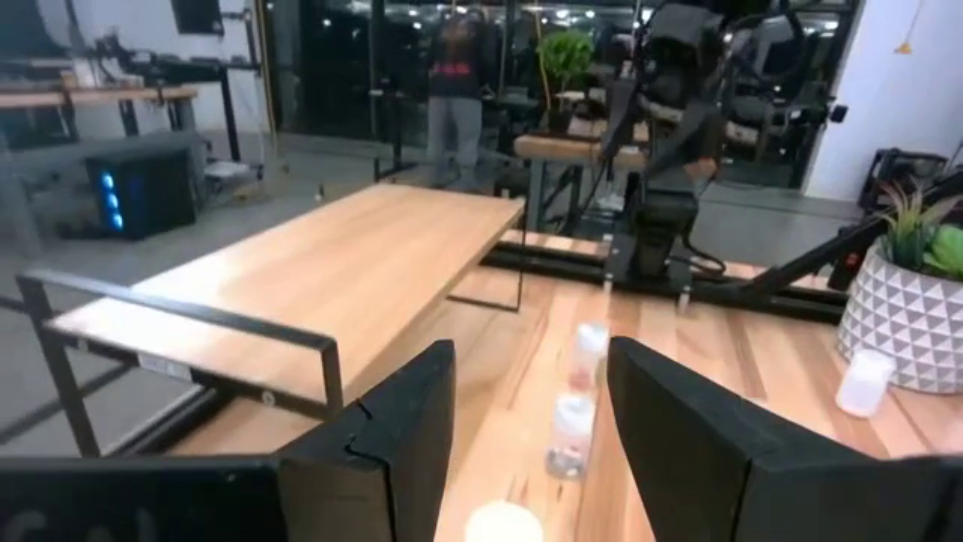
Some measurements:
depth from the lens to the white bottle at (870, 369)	469 mm
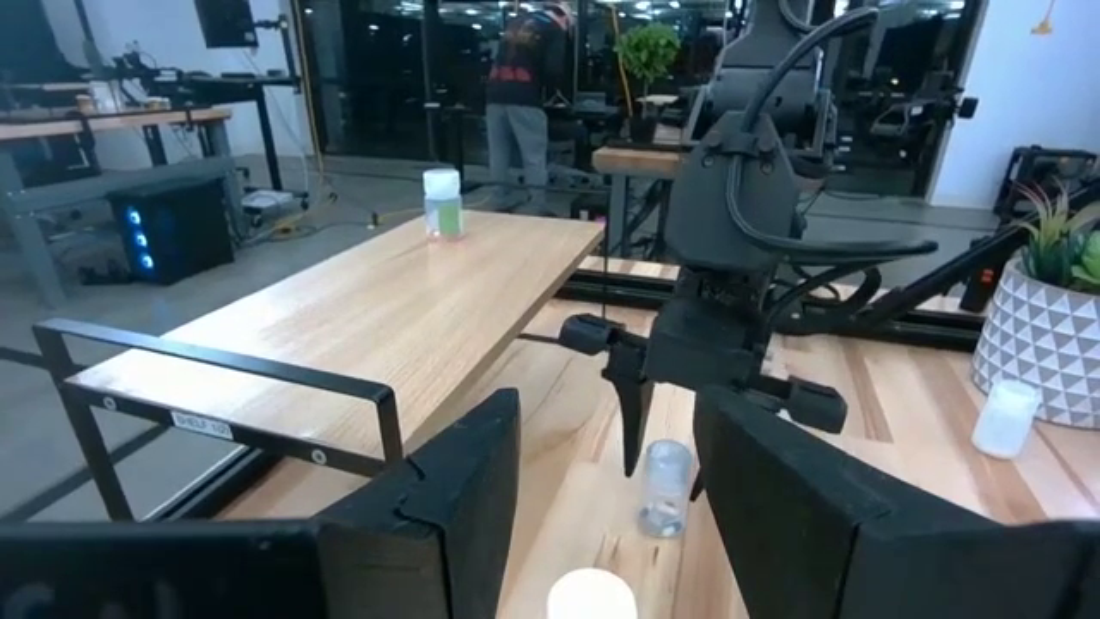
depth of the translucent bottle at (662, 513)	384 mm
